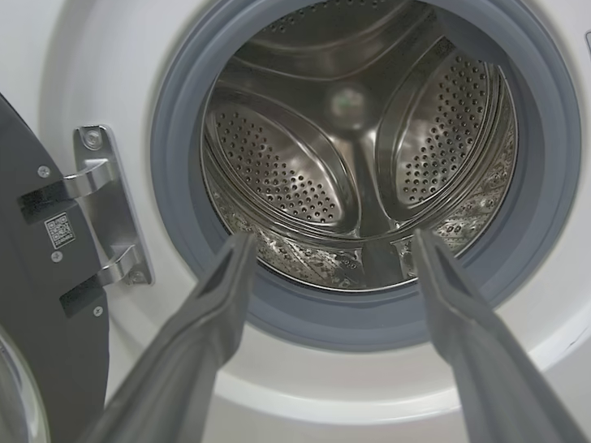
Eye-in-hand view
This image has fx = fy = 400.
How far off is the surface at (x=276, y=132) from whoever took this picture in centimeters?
~71.9 centimetres
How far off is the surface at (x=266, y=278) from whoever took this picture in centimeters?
~43.8 centimetres
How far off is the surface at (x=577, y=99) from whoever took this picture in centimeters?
~27.5 centimetres
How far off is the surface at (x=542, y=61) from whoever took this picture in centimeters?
~26.2 centimetres
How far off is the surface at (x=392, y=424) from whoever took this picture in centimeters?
~41.7 centimetres
